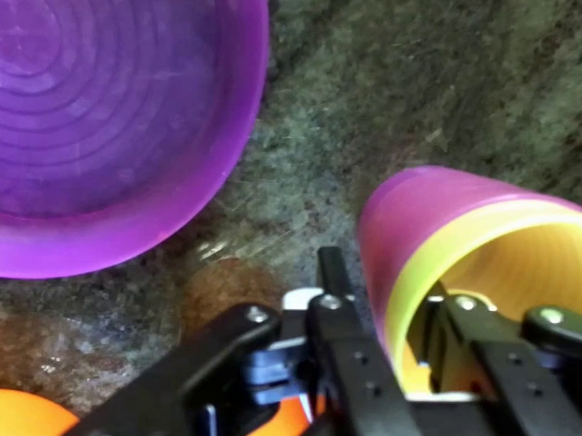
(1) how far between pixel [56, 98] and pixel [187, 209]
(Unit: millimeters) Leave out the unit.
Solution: 67
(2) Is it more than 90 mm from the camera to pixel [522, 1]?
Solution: Yes
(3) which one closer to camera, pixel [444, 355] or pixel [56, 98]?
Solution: pixel [444, 355]
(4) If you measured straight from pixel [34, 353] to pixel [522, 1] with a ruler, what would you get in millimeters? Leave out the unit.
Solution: 264
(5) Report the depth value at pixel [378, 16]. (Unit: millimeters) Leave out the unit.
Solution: 205
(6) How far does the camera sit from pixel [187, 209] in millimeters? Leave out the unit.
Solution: 202
